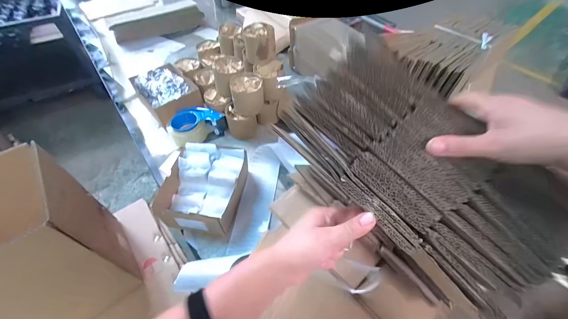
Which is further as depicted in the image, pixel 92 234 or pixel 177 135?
pixel 177 135

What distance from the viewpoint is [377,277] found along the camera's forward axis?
1.338 ft

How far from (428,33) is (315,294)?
2.013ft

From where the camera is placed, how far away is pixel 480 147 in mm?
247

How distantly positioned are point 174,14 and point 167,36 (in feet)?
0.33

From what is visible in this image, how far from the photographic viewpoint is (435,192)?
27.5 cm

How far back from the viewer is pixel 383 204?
0.922 feet

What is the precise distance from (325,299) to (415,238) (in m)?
0.20

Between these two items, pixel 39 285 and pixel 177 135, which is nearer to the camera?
pixel 39 285

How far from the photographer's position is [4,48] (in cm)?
153.4

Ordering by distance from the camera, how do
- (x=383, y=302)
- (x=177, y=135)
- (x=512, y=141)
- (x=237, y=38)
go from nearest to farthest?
1. (x=512, y=141)
2. (x=383, y=302)
3. (x=177, y=135)
4. (x=237, y=38)

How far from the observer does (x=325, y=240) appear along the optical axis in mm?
282

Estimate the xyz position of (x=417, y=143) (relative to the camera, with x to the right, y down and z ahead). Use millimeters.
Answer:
(152, -18, 287)

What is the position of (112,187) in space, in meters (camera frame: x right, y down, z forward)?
(-1.043, 0.168, 1.541)

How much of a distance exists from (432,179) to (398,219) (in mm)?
58

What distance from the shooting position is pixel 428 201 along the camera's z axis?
0.27 m

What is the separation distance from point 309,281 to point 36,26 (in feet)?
7.24

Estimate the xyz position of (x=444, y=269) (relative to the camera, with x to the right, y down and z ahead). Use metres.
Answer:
(0.168, 0.115, 0.266)

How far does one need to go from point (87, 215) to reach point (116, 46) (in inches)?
32.23

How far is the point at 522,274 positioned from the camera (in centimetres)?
25.2

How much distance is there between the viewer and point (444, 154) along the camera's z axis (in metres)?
0.27

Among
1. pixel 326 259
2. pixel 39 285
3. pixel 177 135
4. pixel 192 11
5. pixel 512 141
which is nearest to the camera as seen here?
pixel 512 141

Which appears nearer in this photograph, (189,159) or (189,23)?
(189,159)
